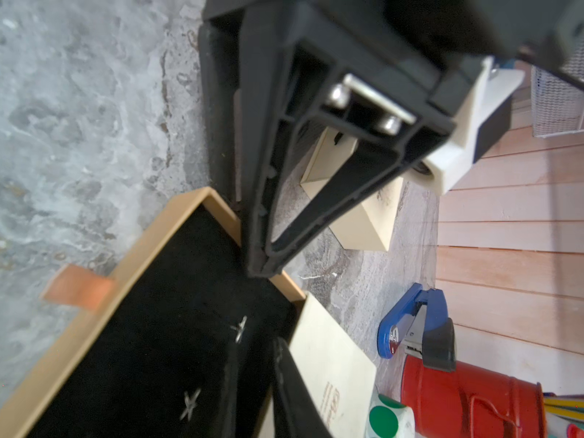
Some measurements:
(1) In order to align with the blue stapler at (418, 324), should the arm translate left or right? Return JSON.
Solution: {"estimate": "right"}
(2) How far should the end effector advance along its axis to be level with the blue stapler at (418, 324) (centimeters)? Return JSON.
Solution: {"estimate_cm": 13.0}
